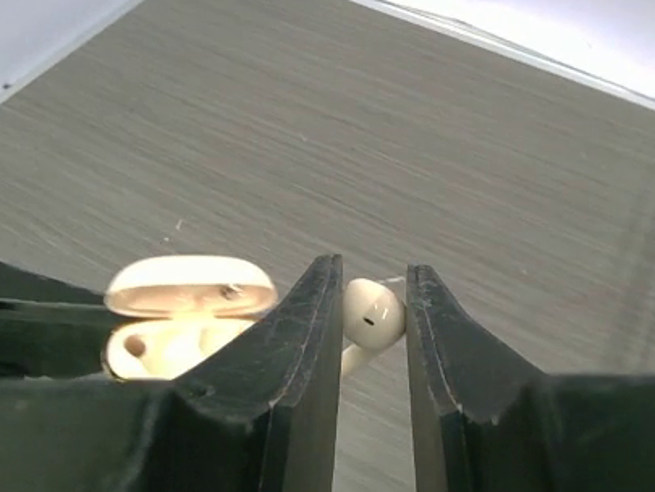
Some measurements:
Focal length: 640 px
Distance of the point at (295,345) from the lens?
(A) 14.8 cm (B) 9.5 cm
(B)
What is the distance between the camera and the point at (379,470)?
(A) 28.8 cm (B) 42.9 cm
(B)
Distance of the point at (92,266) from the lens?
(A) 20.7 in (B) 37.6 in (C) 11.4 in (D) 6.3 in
(A)
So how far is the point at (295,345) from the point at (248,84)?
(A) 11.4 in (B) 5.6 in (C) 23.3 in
(C)
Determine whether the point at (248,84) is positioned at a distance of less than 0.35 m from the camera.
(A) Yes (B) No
(B)
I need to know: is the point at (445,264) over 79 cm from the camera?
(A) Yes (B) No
(B)
